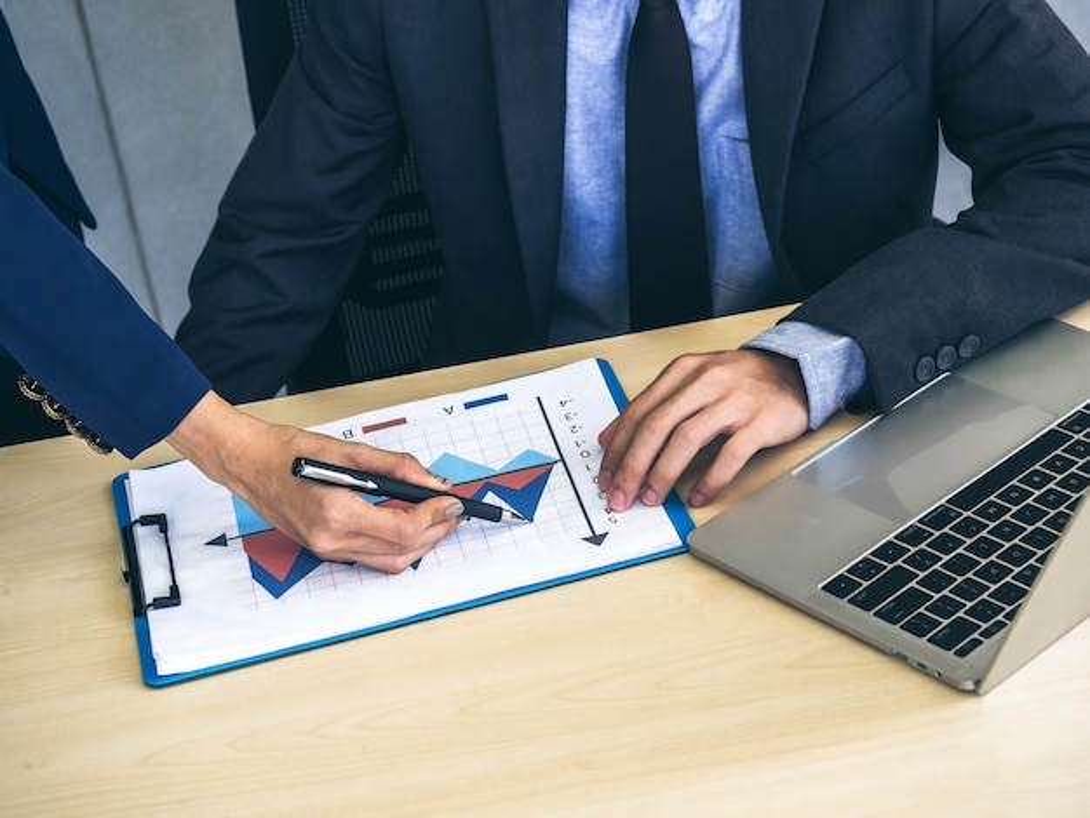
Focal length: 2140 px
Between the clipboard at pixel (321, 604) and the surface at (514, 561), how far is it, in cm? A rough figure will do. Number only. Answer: 10
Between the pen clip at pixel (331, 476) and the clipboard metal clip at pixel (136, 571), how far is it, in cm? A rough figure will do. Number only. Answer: 13
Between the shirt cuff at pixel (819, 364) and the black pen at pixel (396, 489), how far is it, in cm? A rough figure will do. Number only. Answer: 26
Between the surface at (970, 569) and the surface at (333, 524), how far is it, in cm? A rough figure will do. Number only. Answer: 33
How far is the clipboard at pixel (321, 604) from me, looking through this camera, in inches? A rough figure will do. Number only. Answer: 44
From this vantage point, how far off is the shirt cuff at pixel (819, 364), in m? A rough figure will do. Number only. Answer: 1.22
